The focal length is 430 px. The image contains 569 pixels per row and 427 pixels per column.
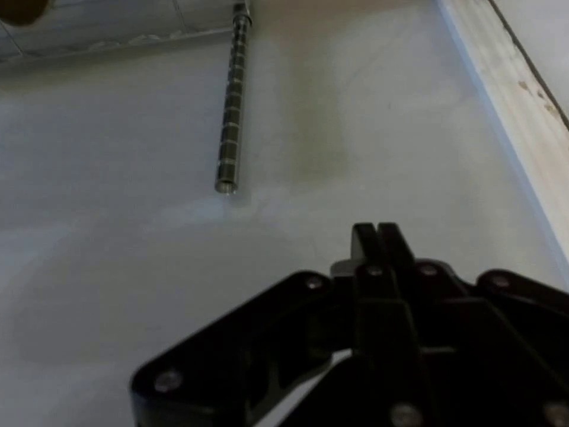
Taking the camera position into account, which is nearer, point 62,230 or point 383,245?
point 383,245

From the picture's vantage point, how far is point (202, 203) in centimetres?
34.8

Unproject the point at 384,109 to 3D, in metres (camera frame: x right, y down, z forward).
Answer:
(0.086, -0.089, 0.370)

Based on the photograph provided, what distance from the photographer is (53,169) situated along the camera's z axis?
0.398 metres

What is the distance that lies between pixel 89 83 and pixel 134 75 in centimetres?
4.9

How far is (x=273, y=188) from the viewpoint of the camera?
343mm

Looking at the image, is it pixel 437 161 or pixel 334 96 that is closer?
pixel 437 161

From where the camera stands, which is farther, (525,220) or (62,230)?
(62,230)

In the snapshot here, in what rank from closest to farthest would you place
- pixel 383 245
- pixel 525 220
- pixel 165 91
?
1. pixel 383 245
2. pixel 525 220
3. pixel 165 91

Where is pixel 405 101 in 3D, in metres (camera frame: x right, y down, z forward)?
(0.105, -0.097, 0.373)

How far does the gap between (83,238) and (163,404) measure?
30.1 cm

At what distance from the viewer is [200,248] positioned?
325mm

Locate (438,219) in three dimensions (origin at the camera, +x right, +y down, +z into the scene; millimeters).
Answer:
(109, 4, 305)

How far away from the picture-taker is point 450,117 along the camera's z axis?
0.355 metres

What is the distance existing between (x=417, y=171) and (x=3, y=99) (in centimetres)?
42.9

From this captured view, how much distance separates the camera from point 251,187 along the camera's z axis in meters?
0.347

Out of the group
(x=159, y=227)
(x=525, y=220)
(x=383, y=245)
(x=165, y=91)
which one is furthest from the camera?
(x=165, y=91)

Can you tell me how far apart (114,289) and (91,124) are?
184mm

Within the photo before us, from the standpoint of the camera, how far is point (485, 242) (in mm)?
290

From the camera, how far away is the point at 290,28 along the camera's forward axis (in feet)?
1.497

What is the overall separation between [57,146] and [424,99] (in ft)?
1.101

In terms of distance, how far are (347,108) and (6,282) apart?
1.001ft

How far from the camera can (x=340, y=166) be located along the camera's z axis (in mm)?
344
